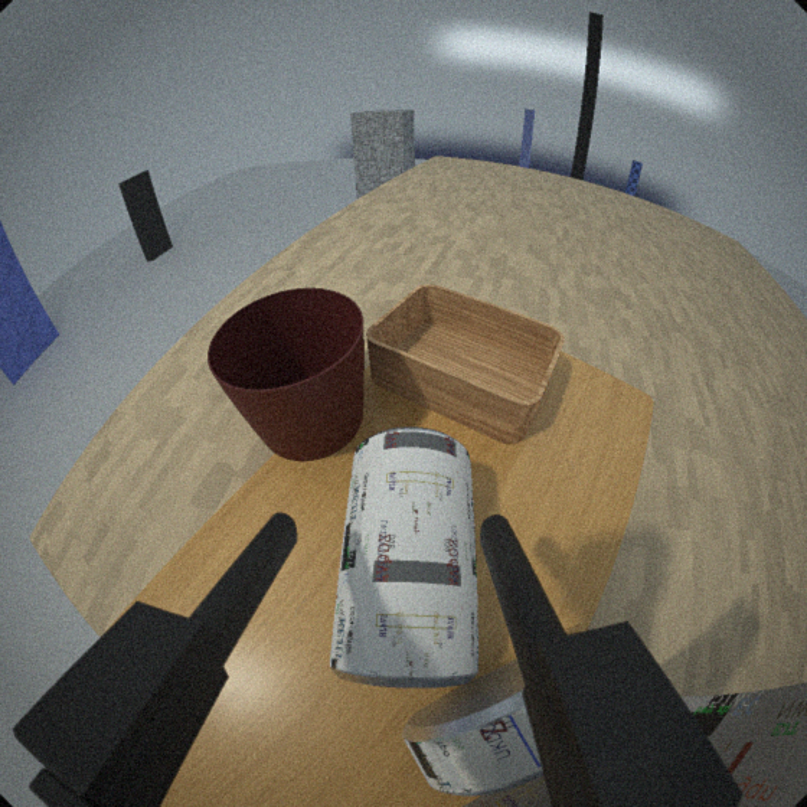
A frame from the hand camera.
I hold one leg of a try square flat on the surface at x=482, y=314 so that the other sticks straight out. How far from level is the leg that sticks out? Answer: 0 degrees
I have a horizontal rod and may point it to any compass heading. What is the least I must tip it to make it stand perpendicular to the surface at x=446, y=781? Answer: 35 degrees
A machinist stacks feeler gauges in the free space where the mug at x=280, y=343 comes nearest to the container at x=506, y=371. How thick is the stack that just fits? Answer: 0.5 inches
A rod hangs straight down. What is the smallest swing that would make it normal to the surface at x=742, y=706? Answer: 90 degrees
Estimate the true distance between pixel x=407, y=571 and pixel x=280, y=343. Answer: 7.8 inches
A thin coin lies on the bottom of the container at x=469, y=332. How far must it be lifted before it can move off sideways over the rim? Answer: 1.6 inches
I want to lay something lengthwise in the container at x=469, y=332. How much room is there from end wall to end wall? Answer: 5.1 inches
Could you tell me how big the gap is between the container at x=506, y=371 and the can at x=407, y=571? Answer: 1.8 inches
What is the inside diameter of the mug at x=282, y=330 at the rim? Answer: 3.8 inches
